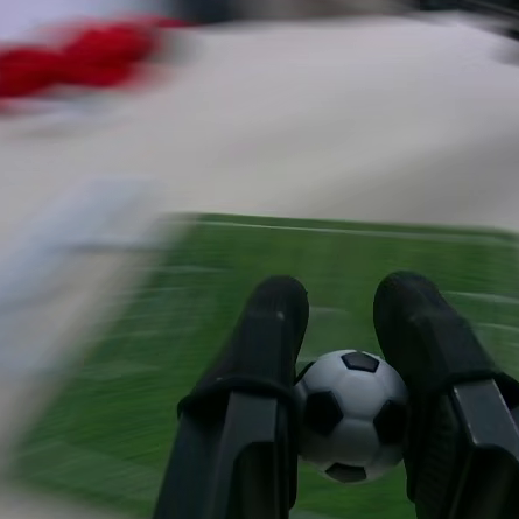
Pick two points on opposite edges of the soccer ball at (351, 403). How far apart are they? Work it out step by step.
Actual size ≈ 2.2 cm
Edge pixels: (351, 350), (351, 482)
Size in the image = 482 − 350 = 132 px
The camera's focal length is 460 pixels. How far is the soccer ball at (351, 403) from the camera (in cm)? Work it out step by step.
Depth = focal length × actual size / size in the image = 460 × 2.2 / 132 = 7.7 cm
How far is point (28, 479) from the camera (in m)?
0.184
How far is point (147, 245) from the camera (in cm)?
30.6
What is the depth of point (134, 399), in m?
0.208
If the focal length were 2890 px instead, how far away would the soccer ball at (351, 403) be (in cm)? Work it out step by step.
Depth = focal length × actual size / size in the image = 2890 × 2.2 / 132 = 48.2 cm
